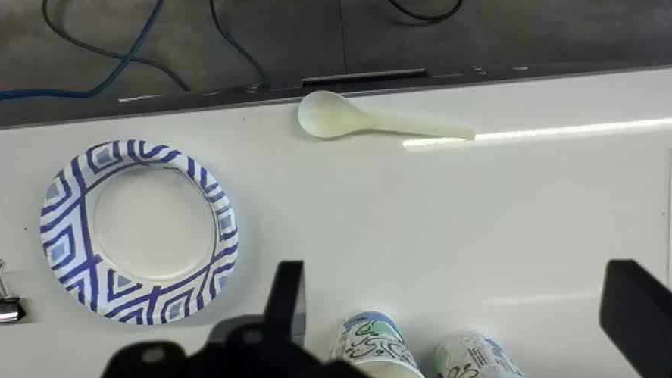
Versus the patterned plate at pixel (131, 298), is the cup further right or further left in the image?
Right

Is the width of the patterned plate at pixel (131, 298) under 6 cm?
No

